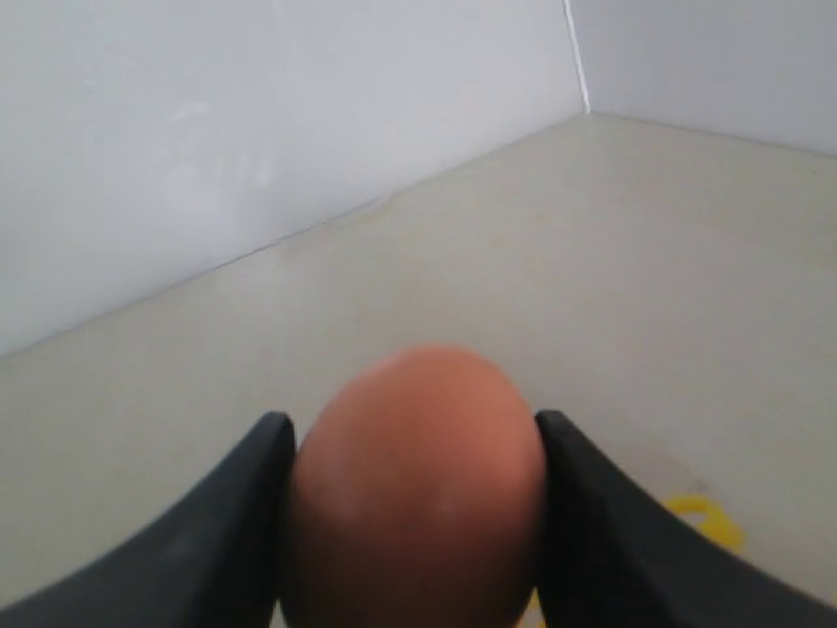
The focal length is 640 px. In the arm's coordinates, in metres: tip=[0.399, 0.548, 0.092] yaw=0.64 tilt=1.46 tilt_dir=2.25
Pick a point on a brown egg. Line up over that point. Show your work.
Brown egg: pixel (416, 493)
Going straight down, the gripper lands at: (413, 456)
Error right in the picture: about 0.005 m
Error up in the picture: about -0.026 m
Picture right, in the arm's axes = (cos(yaw), sin(yaw)) = (cos(0.64), sin(0.64)) = (0.802, 0.597)
Picture up, in the arm's axes = (-sin(yaw), cos(yaw)) = (-0.597, 0.802)
Move = error right * picture right + error up * picture up = 0.005 * (0.802, 0.597) + (-0.026) * (-0.597, 0.802) = (0.020, -0.018) m
Goal = tip + move = (0.399, 0.548) + (0.020, -0.018) = (0.419, 0.530) m
Distance to move = sqrt(0.020^2 + (-0.018)^2) = 0.027 m
Lined up already (within 0.02 m)? 0.027 >= 0.02, so no
